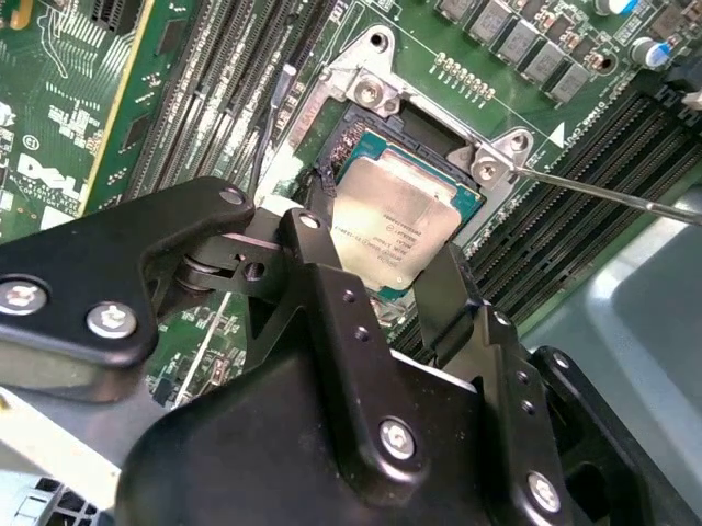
Operator: Give the depth of the cpu near (397,212) relative to the camera.
1) 0.148 m 2) 0.072 m 3) 0.035 m
Robot: 1
Operator: Which one is farther, camera-wise: the open socket near (439,141) or the point at (108,274)?
1) the open socket near (439,141) 2) the point at (108,274)
Robot: 1
Operator: Tell me the distance from the camera to the point at (102,450).
1) 0.027 m 2) 0.058 m 3) 0.006 m 4) 0.013 m
Robot: 2
Operator: Which is closer to the camera if you compare the point at (30,261) and the board near (66,132)?
1) the point at (30,261) 2) the board near (66,132)
Robot: 1
Operator: Work out how far the point at (151,253) is from the camera's viewpoint.
1) 0.036 m 2) 0.176 m 3) 0.386 m 4) 0.080 m
Robot: 4
Operator: How far does the camera sit from the point at (319,59)?
1) 0.130 m 2) 0.230 m 3) 0.074 m
Robot: 1
Operator: what depth is the point at (546,92) at
1) 0.368 m 2) 0.134 m 3) 0.222 m 4) 0.610 m
Robot: 2
